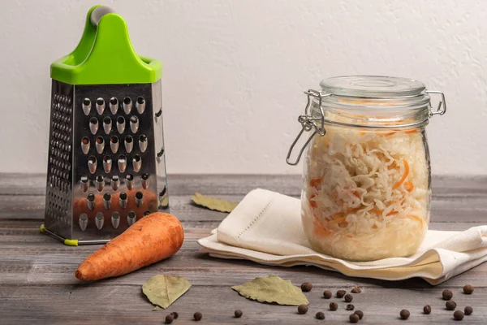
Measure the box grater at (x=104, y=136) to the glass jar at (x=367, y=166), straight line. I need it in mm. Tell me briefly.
About 264 mm.
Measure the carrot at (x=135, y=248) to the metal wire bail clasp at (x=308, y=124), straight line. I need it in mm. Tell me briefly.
About 193 mm.
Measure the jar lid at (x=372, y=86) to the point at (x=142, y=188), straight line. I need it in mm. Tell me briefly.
About 255 mm.
